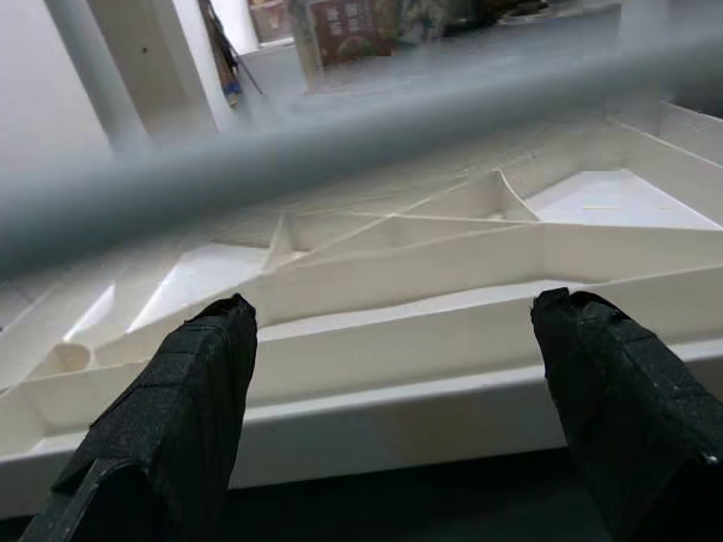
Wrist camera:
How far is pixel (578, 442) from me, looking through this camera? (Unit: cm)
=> 8.4
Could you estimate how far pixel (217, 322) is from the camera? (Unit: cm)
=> 9.0
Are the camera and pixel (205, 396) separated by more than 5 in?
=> no
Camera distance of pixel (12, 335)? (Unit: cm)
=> 27.6
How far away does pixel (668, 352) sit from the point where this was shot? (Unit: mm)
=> 74
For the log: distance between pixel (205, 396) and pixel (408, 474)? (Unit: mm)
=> 134
